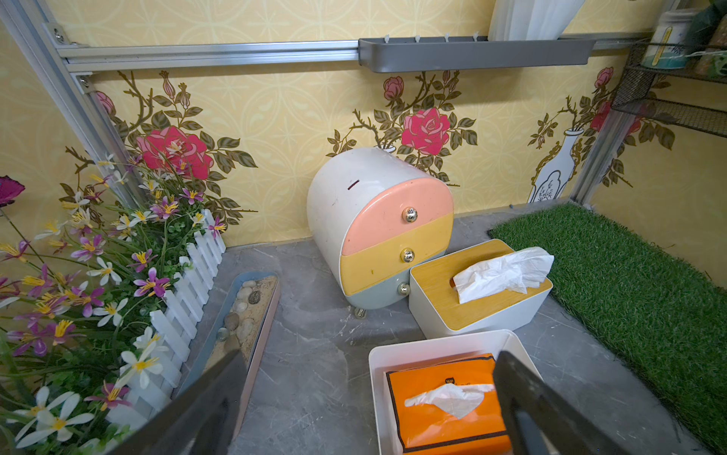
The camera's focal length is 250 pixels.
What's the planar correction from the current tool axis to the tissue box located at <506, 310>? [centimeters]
Right by 21.5 cm and down by 20.2 cm
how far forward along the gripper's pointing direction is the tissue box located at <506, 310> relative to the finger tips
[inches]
8.9 in
